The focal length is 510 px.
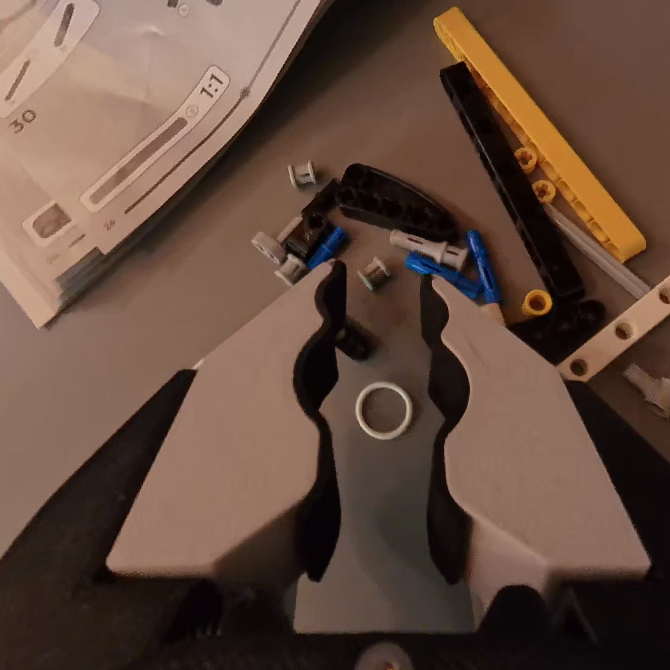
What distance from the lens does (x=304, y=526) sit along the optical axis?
7.1 cm

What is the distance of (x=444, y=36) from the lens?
169 millimetres

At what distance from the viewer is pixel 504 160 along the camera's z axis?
0.150 m

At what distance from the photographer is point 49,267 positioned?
172 millimetres

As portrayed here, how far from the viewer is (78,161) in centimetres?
18.3

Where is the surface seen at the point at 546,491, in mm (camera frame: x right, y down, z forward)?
(31, 22, 70)

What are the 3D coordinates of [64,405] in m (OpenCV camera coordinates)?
(-0.082, 0.021, 0.172)

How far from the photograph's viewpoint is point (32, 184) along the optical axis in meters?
0.186

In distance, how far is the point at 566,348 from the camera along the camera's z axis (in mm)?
138

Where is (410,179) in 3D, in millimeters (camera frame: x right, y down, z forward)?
(26, -51, 164)

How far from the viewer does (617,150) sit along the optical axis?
0.151 meters

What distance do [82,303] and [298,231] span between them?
0.076 metres

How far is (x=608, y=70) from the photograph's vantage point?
0.157m
